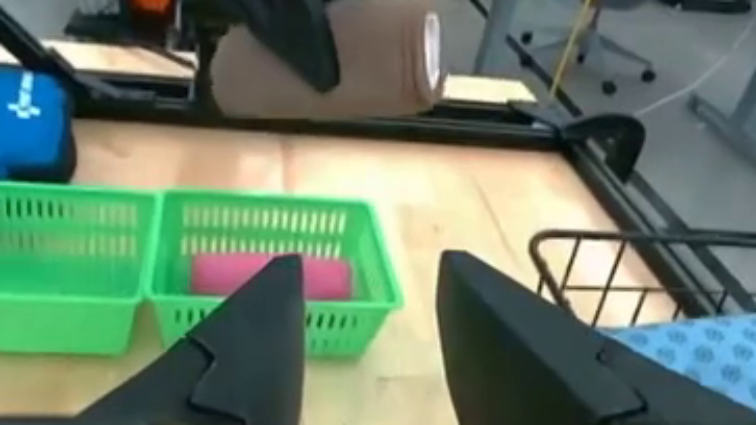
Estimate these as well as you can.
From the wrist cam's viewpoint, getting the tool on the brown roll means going up.
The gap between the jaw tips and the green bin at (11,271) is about 41 cm.
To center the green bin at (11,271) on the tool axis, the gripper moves 21 cm to the left and 17 cm down.
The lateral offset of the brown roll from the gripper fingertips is 2 cm to the right.
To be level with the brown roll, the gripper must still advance 16 cm.
